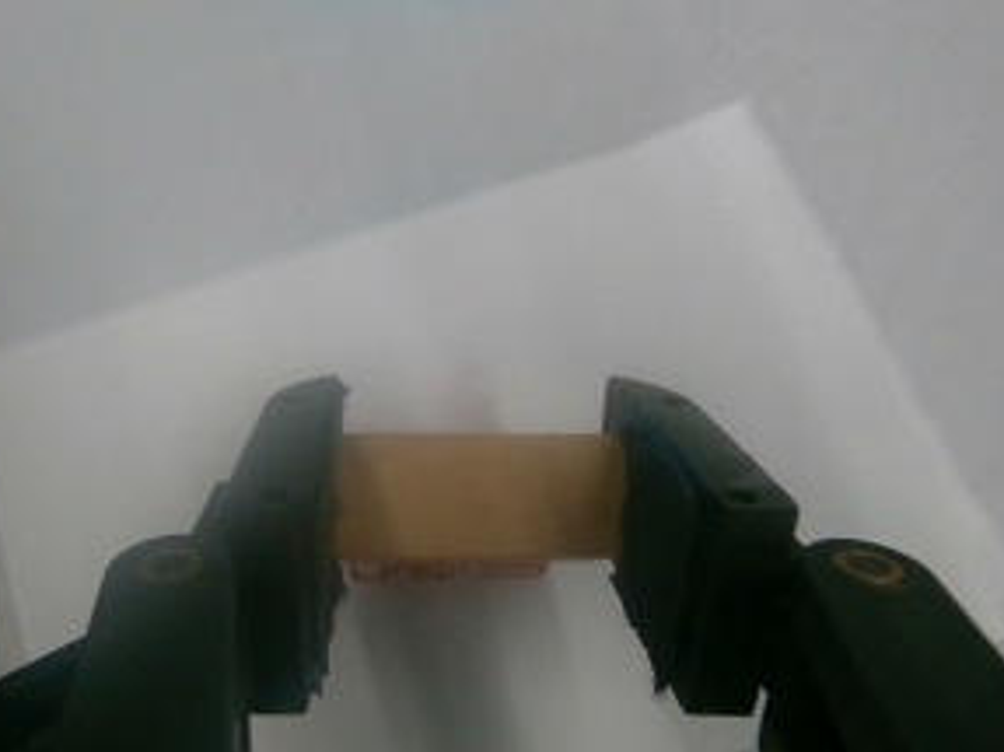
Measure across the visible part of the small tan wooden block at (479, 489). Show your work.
Real span ~ 1.5 cm
Edges: (479, 435), (479, 564)
Span in the image = 564 - 435 = 129 px
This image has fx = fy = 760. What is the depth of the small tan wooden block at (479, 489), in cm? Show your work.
Depth = focal length * real span / span in the image = 760 * 1.5 / 129 = 8.8 cm
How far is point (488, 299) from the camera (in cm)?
13.4
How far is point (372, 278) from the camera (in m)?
0.135
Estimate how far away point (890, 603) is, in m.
0.064
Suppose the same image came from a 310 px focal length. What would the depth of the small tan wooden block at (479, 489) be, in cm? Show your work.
Depth = focal length * real span / span in the image = 310 * 1.5 / 129 = 3.6 cm
